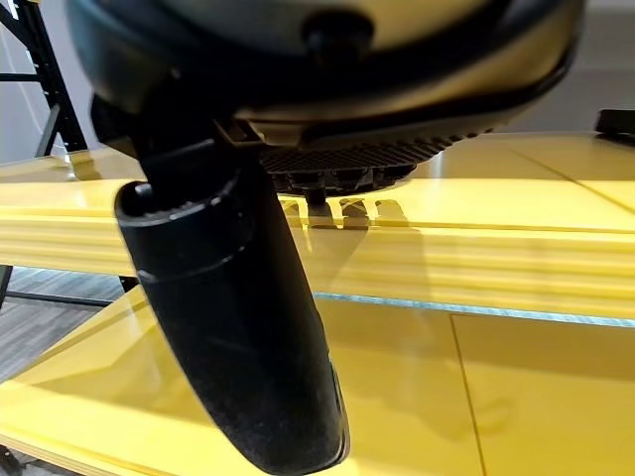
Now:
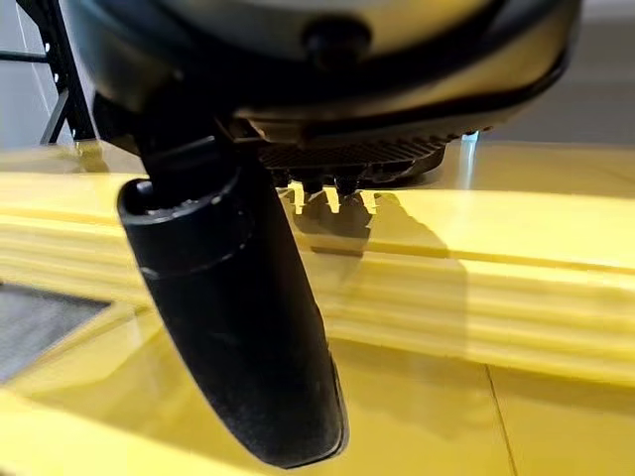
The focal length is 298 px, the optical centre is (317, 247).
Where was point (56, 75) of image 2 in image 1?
[46, 92]
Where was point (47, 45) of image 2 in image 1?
[36, 65]
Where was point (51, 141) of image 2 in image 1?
[45, 153]
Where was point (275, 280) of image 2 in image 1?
on the gripper
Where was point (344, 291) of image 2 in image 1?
hidden
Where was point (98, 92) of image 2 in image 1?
on the gripper
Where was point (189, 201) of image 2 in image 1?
on the gripper
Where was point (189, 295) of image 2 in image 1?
on the gripper
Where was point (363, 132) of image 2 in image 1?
on the gripper
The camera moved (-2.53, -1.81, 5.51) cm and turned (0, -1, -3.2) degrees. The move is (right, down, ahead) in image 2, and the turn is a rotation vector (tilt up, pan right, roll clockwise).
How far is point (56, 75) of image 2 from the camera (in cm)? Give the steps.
Same point in image 1: (46, 92)
Lens distortion: small
Without the rotation = (46, 92) rotated by (0, 1, 3.2) degrees = (64, 80)
Disparity in x = 64 - 56 = 8 px, too small to triangulate
Estimated depth: about 67.5 cm
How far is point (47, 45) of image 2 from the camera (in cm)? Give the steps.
Same point in image 1: (36, 65)
Lens distortion: small
Without the rotation = (36, 65) rotated by (0, 1, 3.2) degrees = (56, 53)
Disparity in x = 56 - 47 = 9 px, too small to triangulate
Estimated depth: about 65.9 cm
